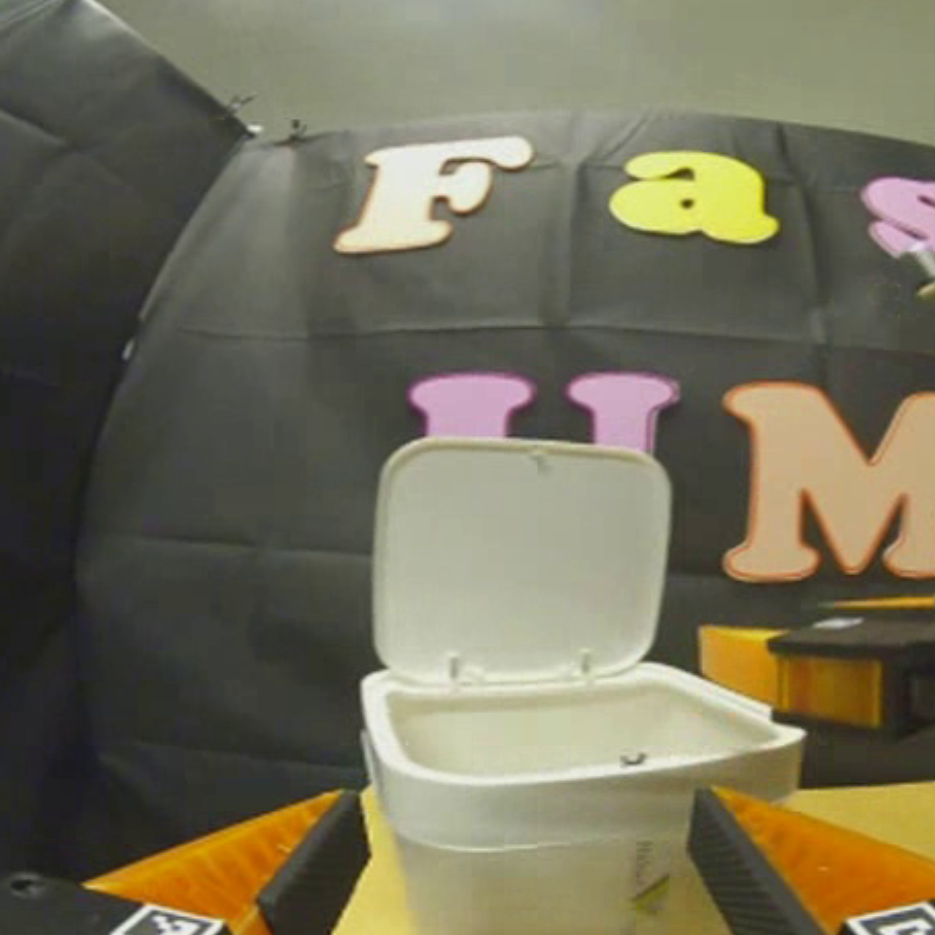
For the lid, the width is 19.7 cm.
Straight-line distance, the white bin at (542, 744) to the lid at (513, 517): 18.0 cm.
